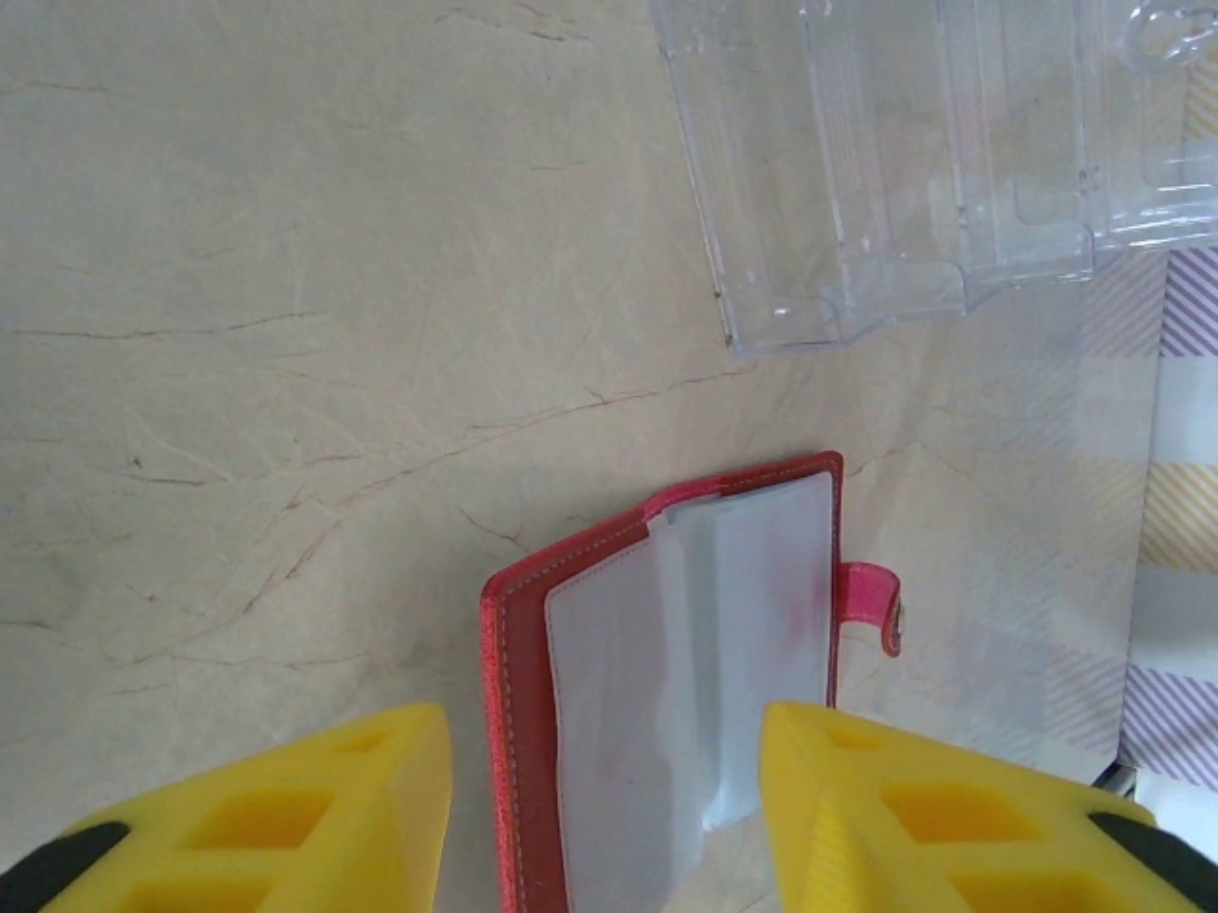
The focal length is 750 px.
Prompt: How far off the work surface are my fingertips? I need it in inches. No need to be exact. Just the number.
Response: 3

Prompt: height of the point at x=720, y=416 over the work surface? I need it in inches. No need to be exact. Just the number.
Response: 0

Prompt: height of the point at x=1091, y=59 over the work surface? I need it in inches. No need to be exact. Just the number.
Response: 3

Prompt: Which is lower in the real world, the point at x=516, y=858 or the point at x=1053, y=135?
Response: point at x=516, y=858

